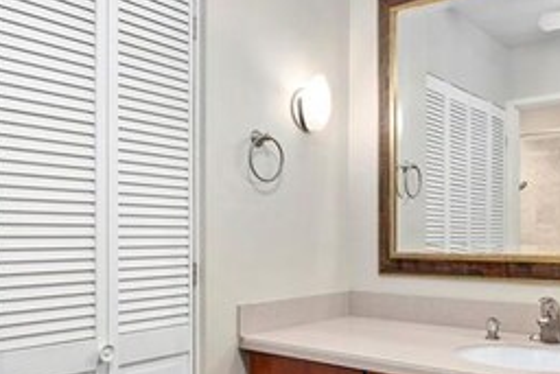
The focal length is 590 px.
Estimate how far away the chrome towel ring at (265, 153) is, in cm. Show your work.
Edges: (265, 131), (265, 185)
Real size ≈ 19.7 cm
Apparent size = 185 - 131 = 54 px
Distance from the camera = focal length · real size / apparent size = 590 · 19.7 / 54 = 215.2 cm
